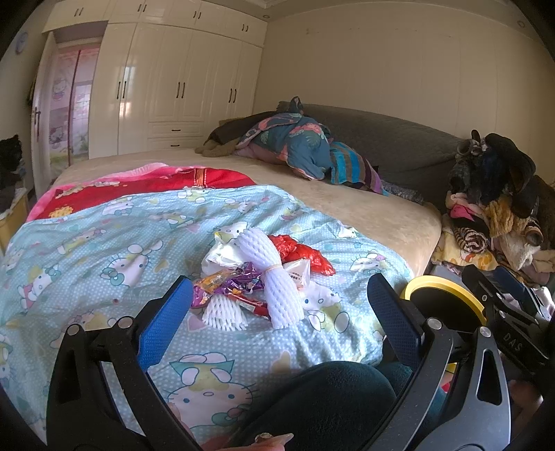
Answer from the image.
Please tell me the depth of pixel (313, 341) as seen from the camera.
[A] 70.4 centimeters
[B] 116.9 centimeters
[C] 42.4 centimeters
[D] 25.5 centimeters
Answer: D
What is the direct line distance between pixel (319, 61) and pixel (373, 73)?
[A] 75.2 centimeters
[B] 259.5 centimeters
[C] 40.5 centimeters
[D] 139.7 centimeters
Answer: A
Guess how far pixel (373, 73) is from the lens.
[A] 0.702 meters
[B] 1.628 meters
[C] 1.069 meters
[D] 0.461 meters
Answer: B
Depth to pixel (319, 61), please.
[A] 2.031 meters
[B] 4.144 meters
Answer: A
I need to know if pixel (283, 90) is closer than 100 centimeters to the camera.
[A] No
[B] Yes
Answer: A
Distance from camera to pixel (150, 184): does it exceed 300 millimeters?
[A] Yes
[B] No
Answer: A
